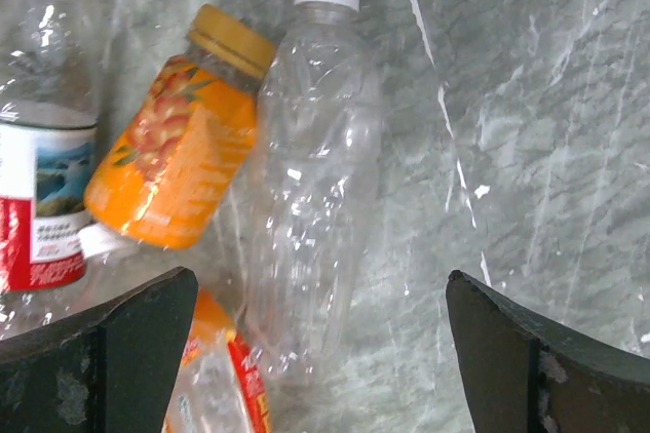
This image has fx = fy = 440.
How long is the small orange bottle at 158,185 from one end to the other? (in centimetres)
About 11.3 cm.
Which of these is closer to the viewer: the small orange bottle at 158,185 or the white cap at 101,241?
The small orange bottle.
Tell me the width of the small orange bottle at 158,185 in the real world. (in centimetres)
roughly 5.5 cm
